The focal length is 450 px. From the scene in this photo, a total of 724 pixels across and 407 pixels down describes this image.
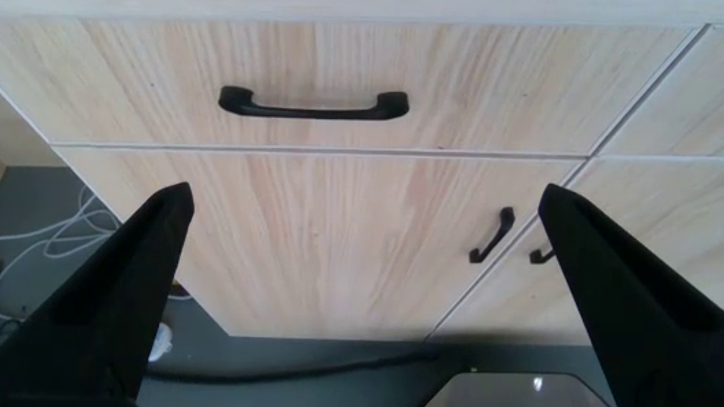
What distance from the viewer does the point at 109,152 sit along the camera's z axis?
1.207ft

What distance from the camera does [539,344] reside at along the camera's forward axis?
3.383ft

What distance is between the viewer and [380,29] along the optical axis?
0.868ft

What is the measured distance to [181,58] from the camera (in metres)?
0.280

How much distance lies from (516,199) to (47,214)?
3.736 feet

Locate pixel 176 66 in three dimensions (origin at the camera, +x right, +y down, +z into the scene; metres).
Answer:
(-0.118, -0.087, 0.286)

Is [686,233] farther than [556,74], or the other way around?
[686,233]

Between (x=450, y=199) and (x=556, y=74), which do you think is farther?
(x=450, y=199)

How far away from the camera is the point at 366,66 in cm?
29.0

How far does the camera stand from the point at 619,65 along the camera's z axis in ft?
0.962

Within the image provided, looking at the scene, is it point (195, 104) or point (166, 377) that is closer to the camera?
point (195, 104)

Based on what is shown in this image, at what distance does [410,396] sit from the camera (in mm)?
976

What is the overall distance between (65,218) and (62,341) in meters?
1.227

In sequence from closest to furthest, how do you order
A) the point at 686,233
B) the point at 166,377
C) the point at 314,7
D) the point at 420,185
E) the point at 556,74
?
the point at 314,7
the point at 556,74
the point at 420,185
the point at 686,233
the point at 166,377

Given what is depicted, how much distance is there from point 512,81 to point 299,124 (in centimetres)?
14.9

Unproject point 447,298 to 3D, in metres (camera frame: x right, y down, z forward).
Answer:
(0.135, 0.149, 0.719)

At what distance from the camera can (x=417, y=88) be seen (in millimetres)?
308

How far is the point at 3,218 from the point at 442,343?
3.630 ft

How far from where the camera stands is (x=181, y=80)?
29.6 centimetres

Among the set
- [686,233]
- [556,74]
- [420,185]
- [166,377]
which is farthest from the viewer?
[166,377]

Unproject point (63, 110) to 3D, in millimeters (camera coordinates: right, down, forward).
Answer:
(-216, -68, 321)

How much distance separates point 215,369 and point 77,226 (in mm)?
502

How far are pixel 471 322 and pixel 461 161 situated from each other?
54.9cm
